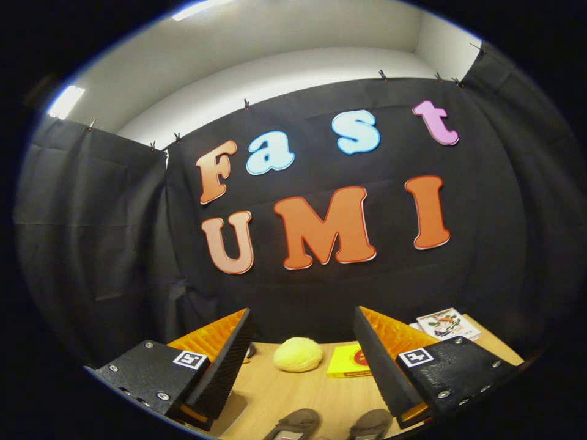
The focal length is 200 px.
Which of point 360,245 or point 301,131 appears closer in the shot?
point 360,245

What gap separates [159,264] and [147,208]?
1.273 feet

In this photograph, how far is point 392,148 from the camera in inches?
27.34

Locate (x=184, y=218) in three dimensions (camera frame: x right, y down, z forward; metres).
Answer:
(-0.647, -0.016, 1.067)

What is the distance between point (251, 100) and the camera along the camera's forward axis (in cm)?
100.2

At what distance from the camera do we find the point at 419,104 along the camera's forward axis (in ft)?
2.125

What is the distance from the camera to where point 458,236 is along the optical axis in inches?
23.11

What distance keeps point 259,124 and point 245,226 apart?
1.962 ft

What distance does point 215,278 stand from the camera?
38.41 inches

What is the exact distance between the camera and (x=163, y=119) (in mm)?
1311

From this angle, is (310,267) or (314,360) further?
(310,267)

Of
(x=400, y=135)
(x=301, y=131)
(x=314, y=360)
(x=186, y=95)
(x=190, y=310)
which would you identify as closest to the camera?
(x=314, y=360)

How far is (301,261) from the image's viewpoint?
80.3 centimetres

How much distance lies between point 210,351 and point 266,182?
84.8 cm

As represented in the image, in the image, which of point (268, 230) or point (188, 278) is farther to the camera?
point (188, 278)

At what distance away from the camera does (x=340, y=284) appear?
74.0 centimetres

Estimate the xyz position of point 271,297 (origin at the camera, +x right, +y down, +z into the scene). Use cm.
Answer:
(-10.6, 40.6, 84.8)

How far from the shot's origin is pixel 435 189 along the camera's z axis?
2.068 ft

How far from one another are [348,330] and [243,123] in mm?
1282

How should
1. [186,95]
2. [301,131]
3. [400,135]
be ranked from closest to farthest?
[400,135] → [301,131] → [186,95]

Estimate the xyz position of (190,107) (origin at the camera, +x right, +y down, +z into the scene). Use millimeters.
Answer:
(-845, -1043, 1217)

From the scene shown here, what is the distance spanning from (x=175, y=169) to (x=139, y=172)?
0.271m

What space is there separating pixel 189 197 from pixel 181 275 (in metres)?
0.536
